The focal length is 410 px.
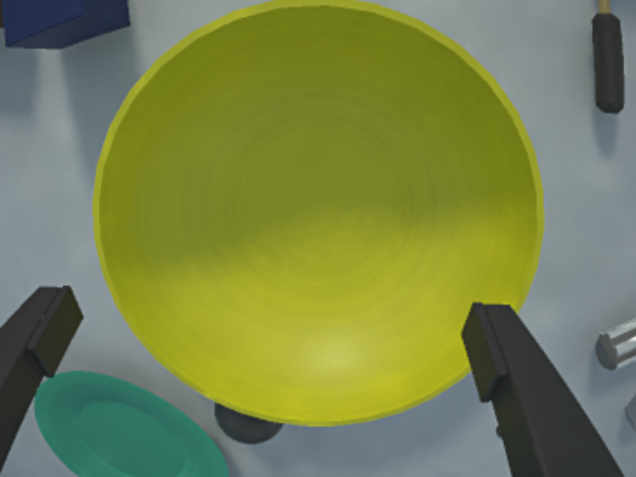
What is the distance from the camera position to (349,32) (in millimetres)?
130

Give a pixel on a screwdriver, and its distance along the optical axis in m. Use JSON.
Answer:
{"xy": [605, 33], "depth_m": 0.141}

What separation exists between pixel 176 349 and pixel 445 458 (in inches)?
7.85

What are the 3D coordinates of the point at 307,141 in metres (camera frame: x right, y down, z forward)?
(-0.004, -0.042, 0.175)

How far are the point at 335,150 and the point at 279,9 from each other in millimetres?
73

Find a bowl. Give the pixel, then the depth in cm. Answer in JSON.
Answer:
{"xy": [316, 209], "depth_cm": 18.5}

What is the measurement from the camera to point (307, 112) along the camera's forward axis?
169 mm

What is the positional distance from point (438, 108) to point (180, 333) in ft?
0.470

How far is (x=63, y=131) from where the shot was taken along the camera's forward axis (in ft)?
0.583

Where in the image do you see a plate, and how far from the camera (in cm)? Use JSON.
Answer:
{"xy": [129, 443], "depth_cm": 24.9}

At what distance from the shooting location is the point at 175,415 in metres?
0.223

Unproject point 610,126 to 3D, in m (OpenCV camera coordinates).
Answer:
(0.148, -0.057, 0.169)

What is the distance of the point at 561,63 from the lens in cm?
16.0

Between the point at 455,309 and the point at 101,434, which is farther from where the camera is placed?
the point at 101,434

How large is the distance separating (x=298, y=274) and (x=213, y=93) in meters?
0.092

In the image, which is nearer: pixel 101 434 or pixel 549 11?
pixel 549 11

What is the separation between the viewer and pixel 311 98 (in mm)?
164

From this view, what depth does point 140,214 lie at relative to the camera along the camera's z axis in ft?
0.525

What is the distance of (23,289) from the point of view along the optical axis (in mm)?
212
